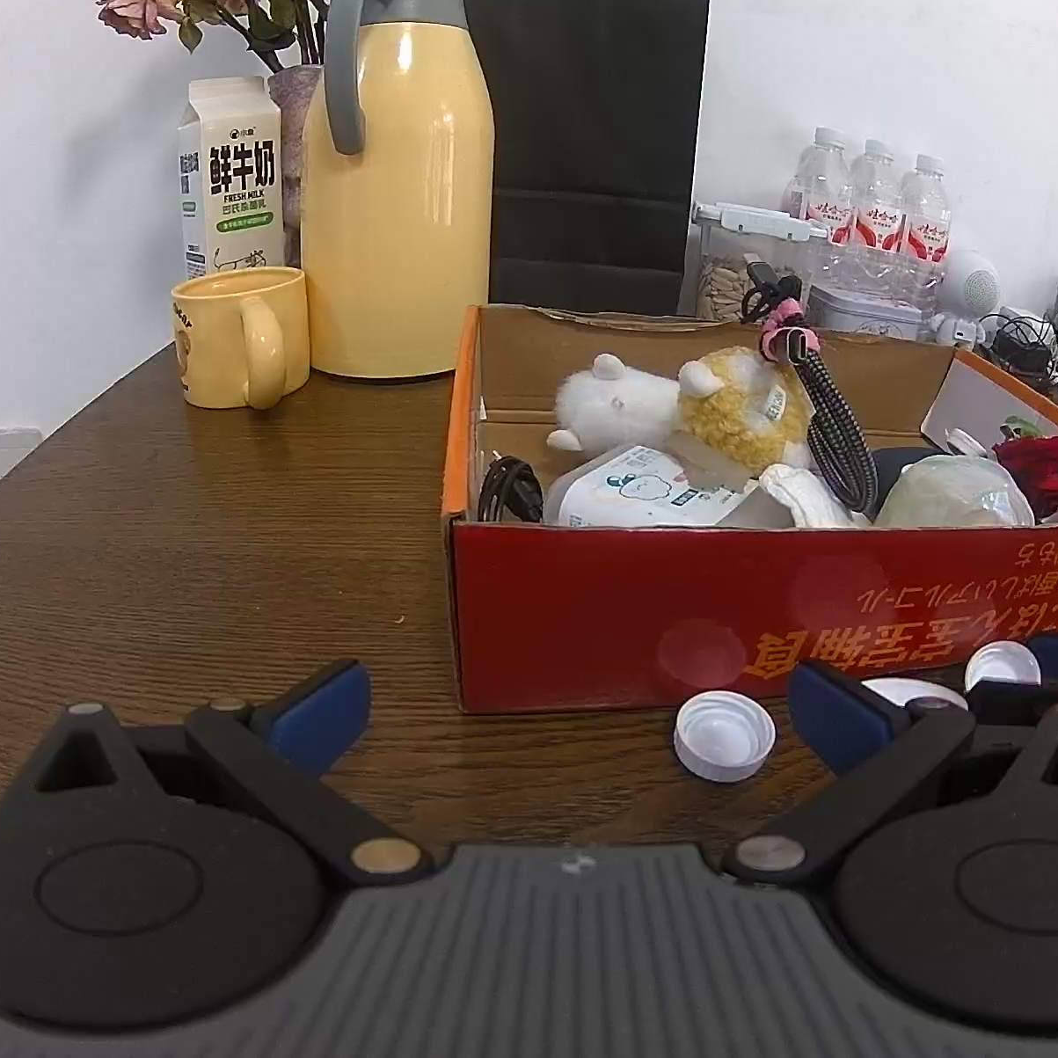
If a flashlight at the yellow plush at (743,408) were aimed straight at the yellow mug at (240,325), which way across the photo would its beam point, right or left?
Left
If a flashlight at the yellow plush at (743,408) were aimed straight at the yellow mug at (240,325), which way across the photo would its beam point, right or left?
Left
